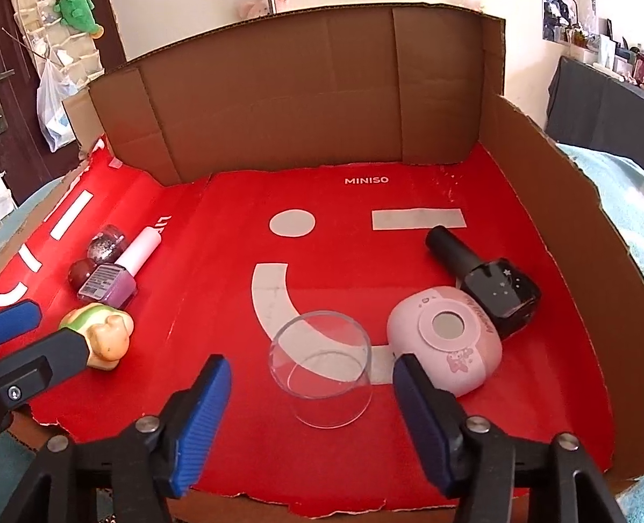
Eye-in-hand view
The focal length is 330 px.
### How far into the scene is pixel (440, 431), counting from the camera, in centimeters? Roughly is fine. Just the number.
7

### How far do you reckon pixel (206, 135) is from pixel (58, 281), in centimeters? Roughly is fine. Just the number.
18

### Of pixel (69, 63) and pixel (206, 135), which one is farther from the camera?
pixel (69, 63)

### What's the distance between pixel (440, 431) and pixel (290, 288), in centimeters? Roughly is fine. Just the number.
13

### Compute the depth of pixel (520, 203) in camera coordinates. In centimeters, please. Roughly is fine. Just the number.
18

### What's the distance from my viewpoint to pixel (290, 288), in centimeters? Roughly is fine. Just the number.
18

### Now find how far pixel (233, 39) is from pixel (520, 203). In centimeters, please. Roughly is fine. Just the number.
23

